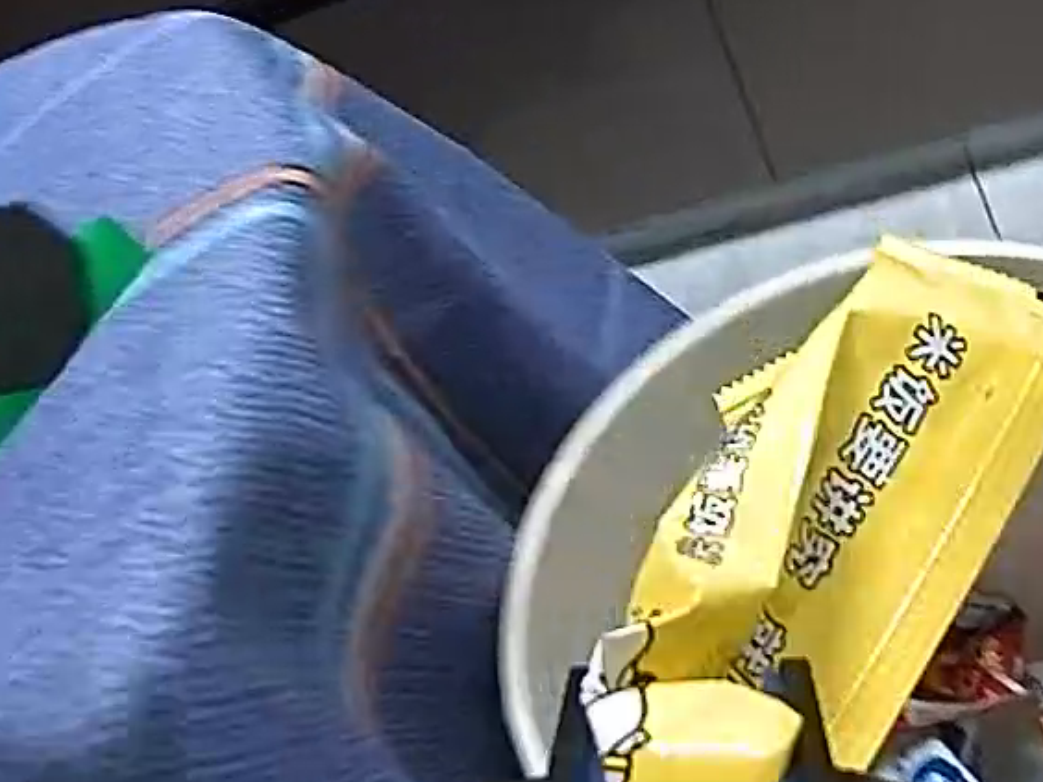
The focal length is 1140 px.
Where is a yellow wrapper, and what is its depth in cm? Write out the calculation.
Position in the image: (849, 505)
Opposite edges: (636, 575), (899, 710)
Size in the image = √((899 - 636)² + (710 - 575)²) = 296 px
Physical size ≈ 3.6 cm
Distance from the camera = focal length · physical size / size in the image = 1140 · 3.6 / 296 = 13.9 cm
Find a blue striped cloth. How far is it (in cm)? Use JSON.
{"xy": [119, 705], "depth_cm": 17.1}
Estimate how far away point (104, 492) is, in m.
0.202
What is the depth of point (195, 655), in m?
0.182
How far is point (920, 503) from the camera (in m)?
0.146
